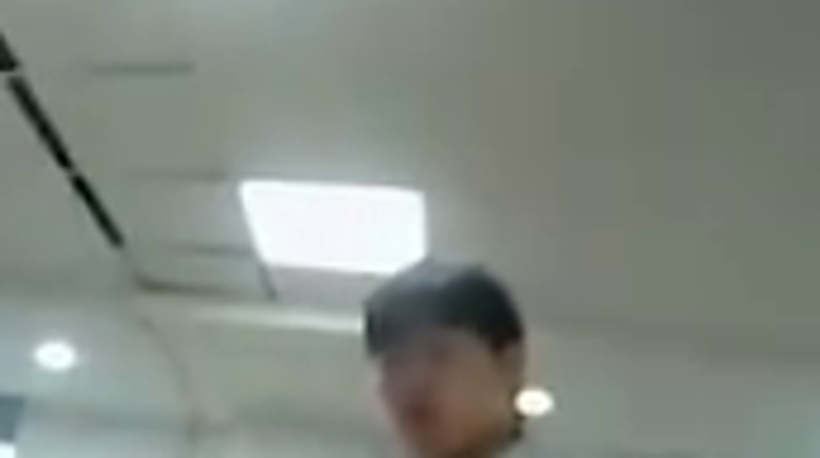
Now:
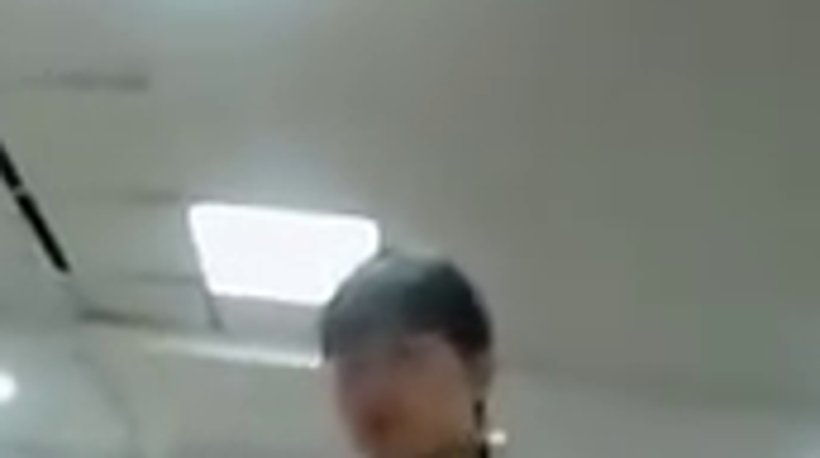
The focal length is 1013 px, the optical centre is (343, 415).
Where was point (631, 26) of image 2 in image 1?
[660, 4]
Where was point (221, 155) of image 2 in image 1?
[268, 135]
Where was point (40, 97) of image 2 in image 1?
[89, 85]
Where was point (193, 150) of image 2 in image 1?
[240, 131]
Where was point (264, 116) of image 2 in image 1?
[308, 97]
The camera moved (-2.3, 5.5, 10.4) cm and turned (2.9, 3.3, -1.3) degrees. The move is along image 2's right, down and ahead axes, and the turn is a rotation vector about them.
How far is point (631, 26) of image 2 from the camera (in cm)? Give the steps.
In image 1: (660, 4)
Lens distortion: too large to triangulate
Depth ≈ 211.5 cm
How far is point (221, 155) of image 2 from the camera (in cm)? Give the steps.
In image 1: (268, 135)
Lens distortion: too large to triangulate
Depth ≈ 282.1 cm
